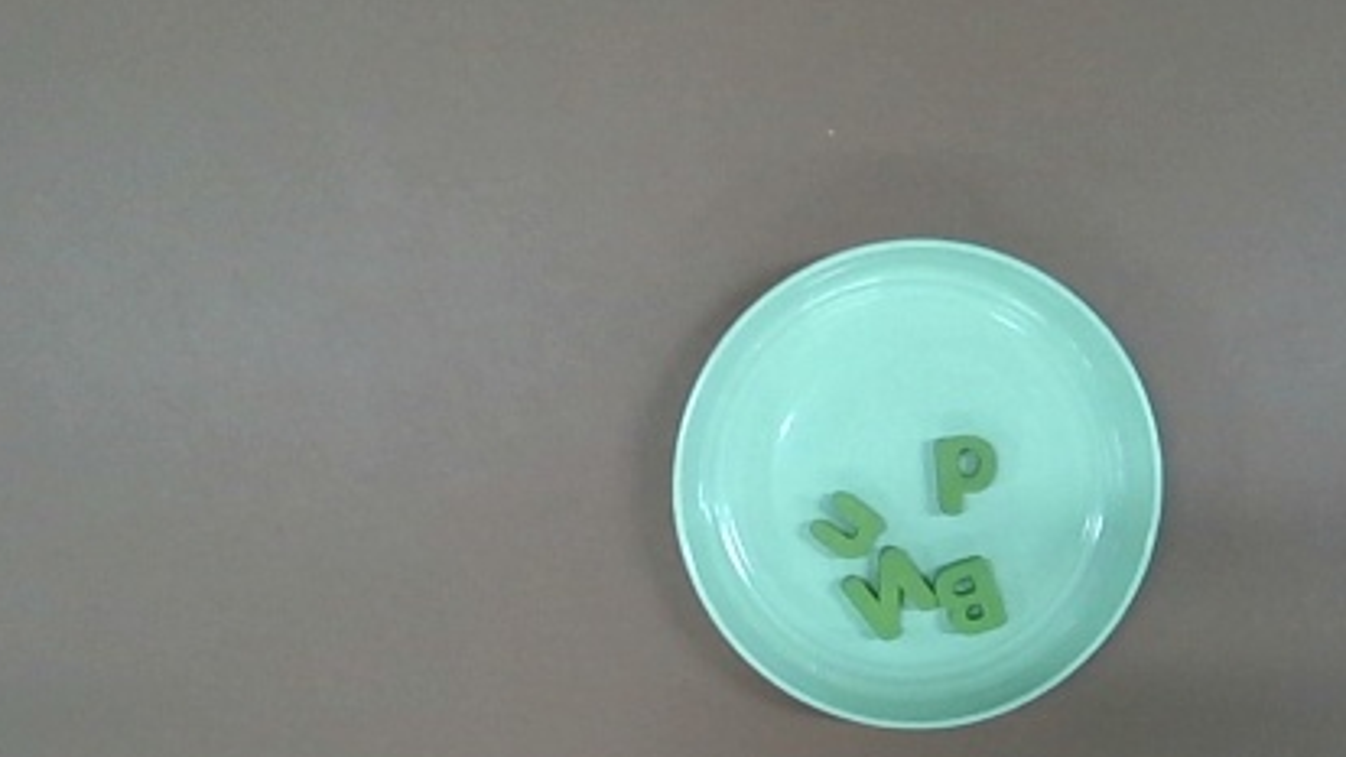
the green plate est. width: 0.198 meters.
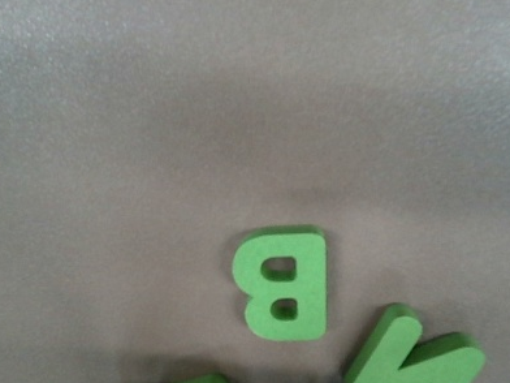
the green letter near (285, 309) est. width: 0.024 meters.
